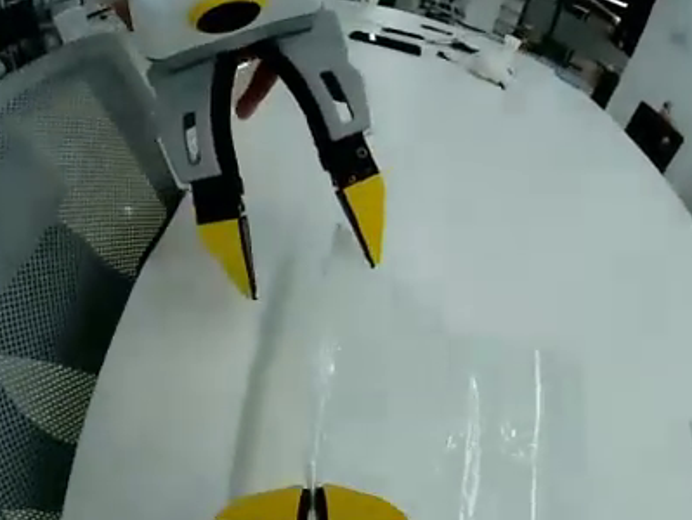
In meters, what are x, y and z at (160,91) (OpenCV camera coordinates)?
(-0.084, -0.084, 0.144)

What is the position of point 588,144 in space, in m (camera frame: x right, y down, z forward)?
(0.556, -0.280, 0.675)

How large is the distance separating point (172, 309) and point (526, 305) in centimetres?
28.0

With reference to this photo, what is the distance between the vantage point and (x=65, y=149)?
0.207 m

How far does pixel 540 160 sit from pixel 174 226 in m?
0.518

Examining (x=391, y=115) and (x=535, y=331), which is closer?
(x=535, y=331)

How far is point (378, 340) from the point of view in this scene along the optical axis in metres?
0.237

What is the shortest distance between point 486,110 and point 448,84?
3.90 inches

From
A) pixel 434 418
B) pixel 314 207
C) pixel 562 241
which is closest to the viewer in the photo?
pixel 434 418

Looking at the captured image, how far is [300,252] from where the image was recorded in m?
0.274

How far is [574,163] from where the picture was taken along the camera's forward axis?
1.809 feet

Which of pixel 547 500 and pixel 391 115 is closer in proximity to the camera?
pixel 547 500

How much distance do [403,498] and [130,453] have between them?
6.16 inches

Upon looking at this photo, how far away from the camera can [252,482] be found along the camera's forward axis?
16.2 centimetres

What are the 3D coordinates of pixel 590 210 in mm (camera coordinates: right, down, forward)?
(360, -84, 450)

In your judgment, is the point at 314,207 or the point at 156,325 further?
the point at 314,207

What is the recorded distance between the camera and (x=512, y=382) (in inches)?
9.36

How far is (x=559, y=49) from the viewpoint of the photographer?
13.200 feet

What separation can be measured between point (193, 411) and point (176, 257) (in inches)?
4.63

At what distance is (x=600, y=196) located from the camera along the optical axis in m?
0.501

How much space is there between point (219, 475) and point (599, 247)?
479 millimetres

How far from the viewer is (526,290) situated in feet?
0.991

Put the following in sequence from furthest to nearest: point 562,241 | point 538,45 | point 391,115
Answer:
point 538,45
point 391,115
point 562,241
